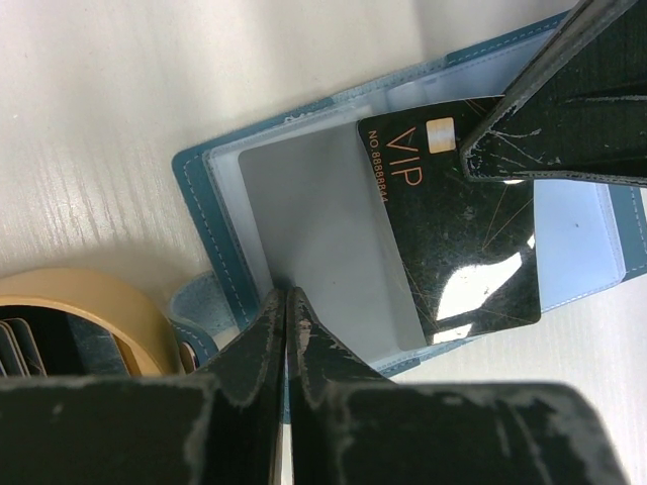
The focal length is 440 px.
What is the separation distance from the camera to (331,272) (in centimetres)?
15.1

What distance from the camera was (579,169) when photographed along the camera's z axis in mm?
128

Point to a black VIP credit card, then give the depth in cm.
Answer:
(463, 244), 15.8 cm

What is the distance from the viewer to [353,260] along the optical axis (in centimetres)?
15.2

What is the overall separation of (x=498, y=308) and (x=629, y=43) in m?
0.09

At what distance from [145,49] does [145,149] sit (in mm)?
31

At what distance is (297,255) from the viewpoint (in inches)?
5.82

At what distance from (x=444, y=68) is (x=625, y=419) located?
0.17m

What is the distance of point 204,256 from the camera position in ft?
0.48

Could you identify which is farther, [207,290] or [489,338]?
[489,338]

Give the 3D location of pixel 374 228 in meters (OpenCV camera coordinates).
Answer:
(0.017, -0.005, 0.152)

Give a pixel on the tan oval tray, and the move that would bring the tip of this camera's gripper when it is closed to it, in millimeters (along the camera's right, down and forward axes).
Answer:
[89,293], offset (-50, -5, -37)

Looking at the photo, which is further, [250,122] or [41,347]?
[250,122]

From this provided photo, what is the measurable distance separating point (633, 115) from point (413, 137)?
0.06 m

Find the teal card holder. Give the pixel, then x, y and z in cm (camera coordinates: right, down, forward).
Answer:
(194, 193), at (-4.2, -1.6, 13.8)

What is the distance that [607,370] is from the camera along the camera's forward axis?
19.2 cm

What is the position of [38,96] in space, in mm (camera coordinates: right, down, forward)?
(-89, -46, 129)

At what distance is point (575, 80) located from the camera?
0.11 metres

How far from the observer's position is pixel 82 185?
5.34 inches

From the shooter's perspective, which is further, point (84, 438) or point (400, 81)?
point (400, 81)
